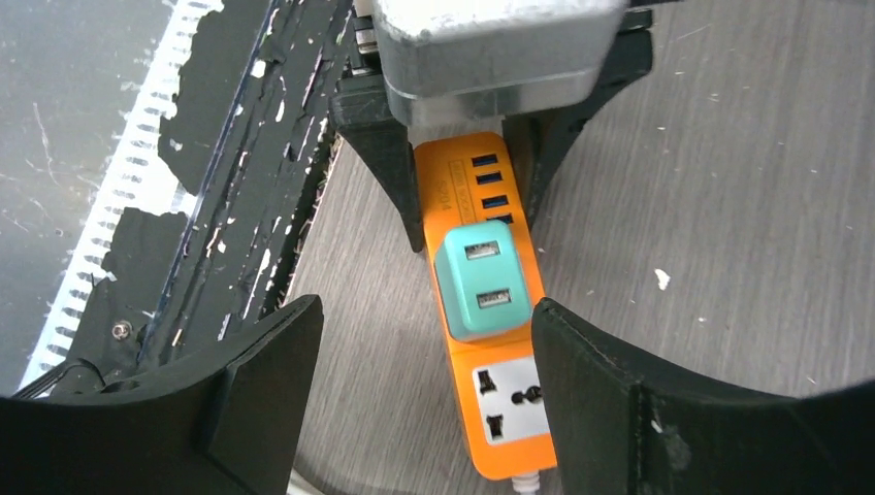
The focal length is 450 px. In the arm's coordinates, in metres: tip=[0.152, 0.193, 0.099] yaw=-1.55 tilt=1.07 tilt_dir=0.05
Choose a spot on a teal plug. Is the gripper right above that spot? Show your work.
Teal plug: at (478, 268)
Where the gripper would land: (437, 319)
Offset right in the picture ≈ 0.019 m
Offset up in the picture ≈ 0.015 m
Picture right, in the arm's axes = (cos(yaw), sin(yaw)) = (cos(-1.55), sin(-1.55)) = (0.021, -1.000)
Picture up, in the arm's axes = (-sin(yaw), cos(yaw)) = (1.000, 0.021)
Move = offset right × picture right + offset up × picture up = 0.019 × (0.021, -1.000) + 0.015 × (1.000, 0.021) = (0.015, -0.019) m
Target = tip + move = (0.152, 0.193) + (0.015, -0.019) = (0.167, 0.174) m
Distance to move = √(0.015² + (-0.019)²) = 0.024 m
Lined up (within 0.02 m)? 0.024 ≥ 0.02, so no
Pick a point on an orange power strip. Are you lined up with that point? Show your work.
Orange power strip: at (454, 185)
Where the gripper would land: (437, 319)
Offset right in the picture ≈ 0.010 m
Offset up in the picture ≈ 0.062 m
Picture right, in the arm's axes = (cos(yaw), sin(yaw)) = (cos(-1.55), sin(-1.55)) = (0.021, -1.000)
Picture up, in the arm's axes = (-sin(yaw), cos(yaw)) = (1.000, 0.021)
Move = offset right × picture right + offset up × picture up = 0.010 × (0.021, -1.000) + 0.062 × (1.000, 0.021) = (0.062, -0.009) m
Target = tip + move = (0.152, 0.193) + (0.062, -0.009) = (0.214, 0.184) m
Distance to move = √(0.062² + (-0.009)²) = 0.063 m
Lined up (within 0.02 m)? 0.063 ≥ 0.02, so no
